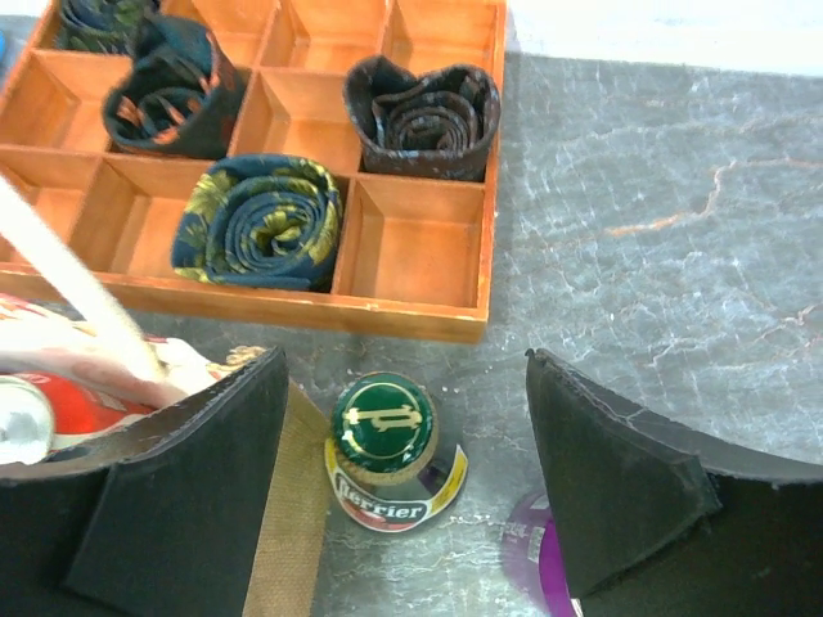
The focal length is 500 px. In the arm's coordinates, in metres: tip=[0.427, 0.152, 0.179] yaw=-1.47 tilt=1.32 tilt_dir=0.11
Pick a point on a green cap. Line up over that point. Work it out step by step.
Green cap: pixel (383, 423)
Going straight down, the gripper lands at: (410, 452)
Error right in the image: about -0.004 m
Error up in the image: about -0.021 m (measured in the arm's xy plane; from this camera angle, the point appears above the landing spot)
Image right, in the arm's axes = (cos(yaw), sin(yaw)) = (cos(-1.47), sin(-1.47)) = (0.101, -0.995)
Image up, in the arm's axes = (-sin(yaw), cos(yaw)) = (0.995, 0.101)
Move = error right * image right + error up * image up = -0.004 * (0.101, -0.995) + (-0.021) * (0.995, 0.101) = (-0.021, 0.002) m
Target = tip + move = (0.427, 0.152) + (-0.021, 0.002) = (0.406, 0.154) m
Length of the move = sqrt((-0.021)^2 + 0.002^2) = 0.021 m
Lined up already (within 0.02 m)? 0.021 >= 0.02, so no
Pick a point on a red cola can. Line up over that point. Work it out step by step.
Red cola can: pixel (49, 414)
Going straight down, the gripper lands at: (410, 452)
Error right in the image: about -0.139 m
Error up in the image: about -0.003 m
Image right, in the arm's axes = (cos(yaw), sin(yaw)) = (cos(-1.47), sin(-1.47)) = (0.101, -0.995)
Image up, in the arm's axes = (-sin(yaw), cos(yaw)) = (0.995, 0.101)
Move = error right * image right + error up * image up = -0.139 * (0.101, -0.995) + (-0.003) * (0.995, 0.101) = (-0.017, 0.138) m
Target = tip + move = (0.427, 0.152) + (-0.017, 0.138) = (0.410, 0.290) m
Length of the move = sqrt((-0.017)^2 + 0.138^2) = 0.139 m
Lined up already (within 0.02 m)? 0.139 >= 0.02, so no
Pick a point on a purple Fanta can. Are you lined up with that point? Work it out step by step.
Purple Fanta can: pixel (533, 562)
Going straight down, the gripper lands at: (410, 452)
Error right in the image: about 0.051 m
Error up in the image: about -0.055 m
Image right, in the arm's axes = (cos(yaw), sin(yaw)) = (cos(-1.47), sin(-1.47)) = (0.101, -0.995)
Image up, in the arm's axes = (-sin(yaw), cos(yaw)) = (0.995, 0.101)
Move = error right * image right + error up * image up = 0.051 * (0.101, -0.995) + (-0.055) * (0.995, 0.101) = (-0.050, -0.056) m
Target = tip + move = (0.427, 0.152) + (-0.050, -0.056) = (0.377, 0.096) m
Length of the move = sqrt((-0.050)^2 + (-0.056)^2) = 0.075 m
Lined up (within 0.02 m)? 0.075 >= 0.02, so no
